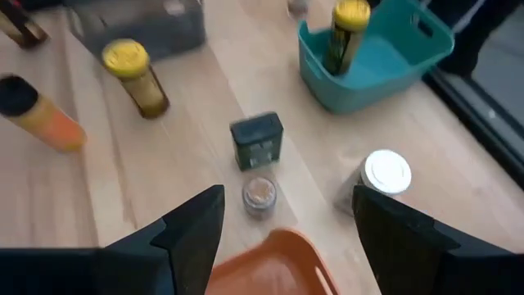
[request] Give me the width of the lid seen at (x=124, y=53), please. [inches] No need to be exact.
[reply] ~2 inches
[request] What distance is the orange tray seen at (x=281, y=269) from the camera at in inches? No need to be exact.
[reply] ~12 inches
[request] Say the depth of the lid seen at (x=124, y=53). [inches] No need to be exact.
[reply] ~12 inches
